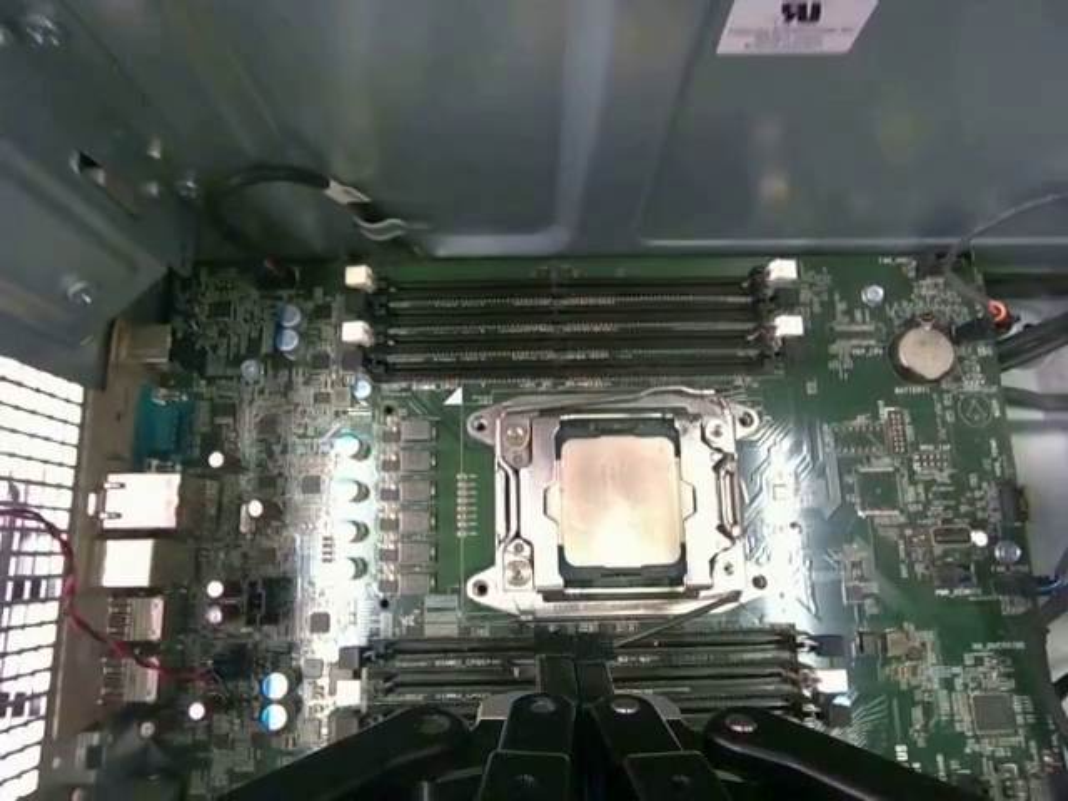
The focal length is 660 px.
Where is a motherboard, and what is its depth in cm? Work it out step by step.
Pixel: (421, 463)
Opposite edges: (137, 528), (1023, 528)
Span in the image = 1023 − 137 = 886 px
Real span ≈ 29.5 cm
Depth = focal length × real span / span in the image = 660 × 29.5 / 886 = 22.0 cm
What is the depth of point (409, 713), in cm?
11.2
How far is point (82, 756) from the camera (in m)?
0.188
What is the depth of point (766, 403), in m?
0.239
